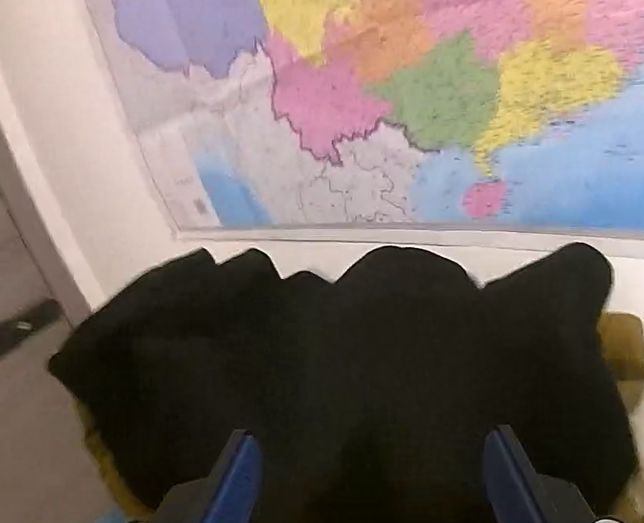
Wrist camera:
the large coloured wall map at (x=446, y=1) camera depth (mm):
264
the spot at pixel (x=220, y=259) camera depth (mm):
659
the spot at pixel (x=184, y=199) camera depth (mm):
645
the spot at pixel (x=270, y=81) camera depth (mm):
412
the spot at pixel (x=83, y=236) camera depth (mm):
1158
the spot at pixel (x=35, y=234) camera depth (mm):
1223
